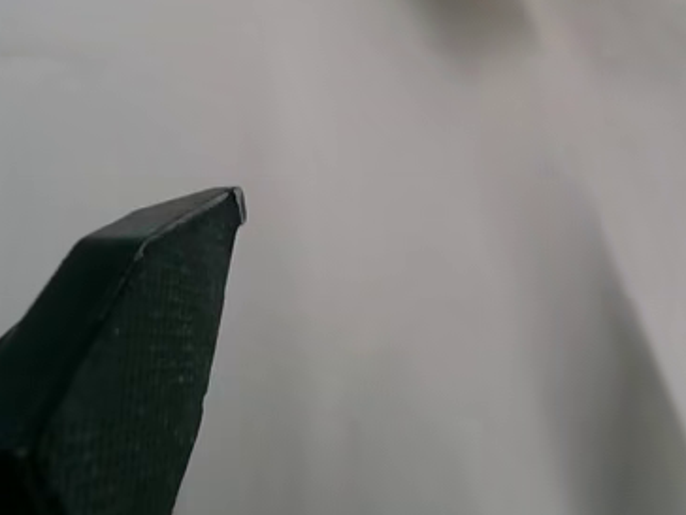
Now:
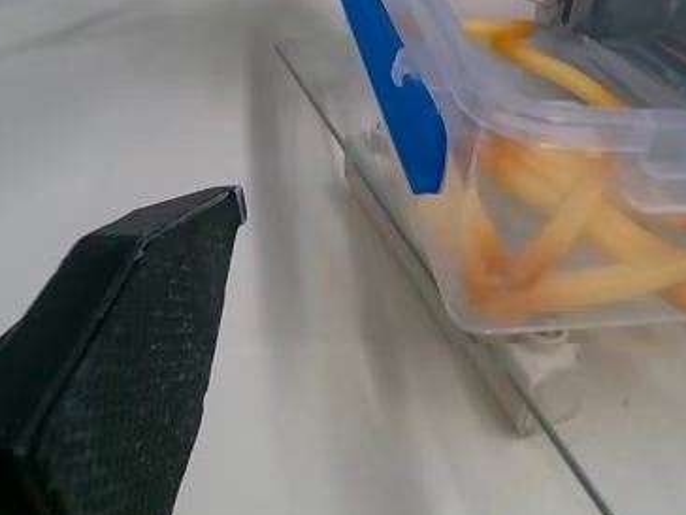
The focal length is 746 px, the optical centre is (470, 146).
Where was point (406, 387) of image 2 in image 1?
[367, 50]
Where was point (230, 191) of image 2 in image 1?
on the gripper
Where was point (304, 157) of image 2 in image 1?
out of view
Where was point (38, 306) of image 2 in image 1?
on the gripper
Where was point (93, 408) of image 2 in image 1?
on the gripper
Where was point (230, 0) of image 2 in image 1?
out of view
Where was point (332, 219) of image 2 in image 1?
out of view
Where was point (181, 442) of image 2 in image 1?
on the gripper
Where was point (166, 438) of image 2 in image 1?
on the gripper
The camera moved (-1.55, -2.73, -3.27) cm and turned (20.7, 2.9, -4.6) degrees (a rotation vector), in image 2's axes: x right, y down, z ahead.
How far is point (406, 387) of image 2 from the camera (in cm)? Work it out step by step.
Same point in image 1: (367, 50)
Lens distortion: small
Without the rotation = (367, 50) rotated by (-20.7, -2.9, 4.6) degrees = (323, 313)
Parallax in x = 323 - 406 = -83 px
Pixels from centre = 323 - 470 = -147 px
Depth = (focal length * move right - pixels from centre * move ahead) / parallax = (746 * (-1.55) - (-147) * (-3.27)) / (-83) = (-1156.3 - 480.69) / (-83) = -1636.99 / (-83) = 19.7 cm
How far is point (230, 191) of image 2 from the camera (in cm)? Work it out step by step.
Same point in image 1: it moves with the camera, so can't triangulate
Depth: about 9.9 cm
